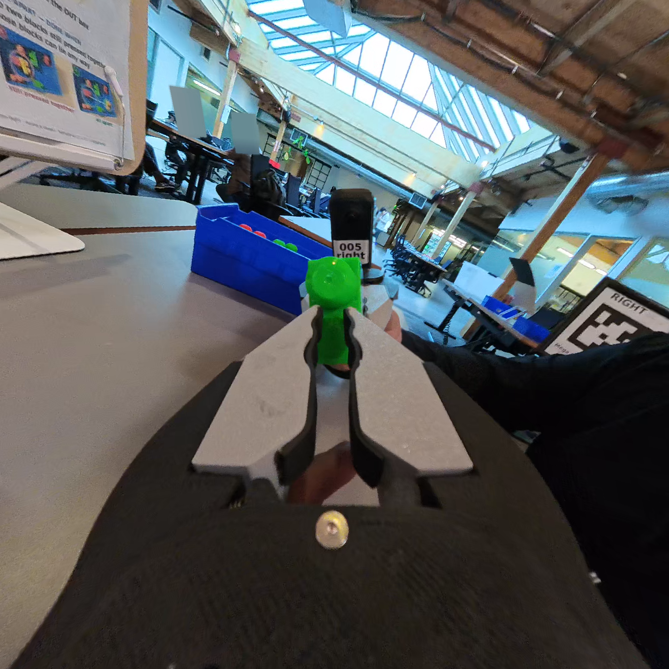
> Estimate the distance between the camera and the point at [19, 230].
A: 336 mm B: 156 mm
A
> Estimate the distance between the camera and the point at [338, 576].
A: 21 mm B: 44 mm
B
> Estimate the distance between the camera and the point at [512, 271].
A: 4066 mm B: 7500 mm
A
> Estimate the distance between the camera and the point at [341, 427].
A: 298 mm B: 472 mm
A
> Estimate the distance between the camera and the point at [168, 563].
A: 46 mm B: 28 mm
A
> Estimate the distance between the camera and the point at [134, 401].
A: 425 mm B: 219 mm
B
> What's the depth of the point at [629, 510] in this frame?
A: 287 mm B: 1051 mm C: 549 mm D: 150 mm
A
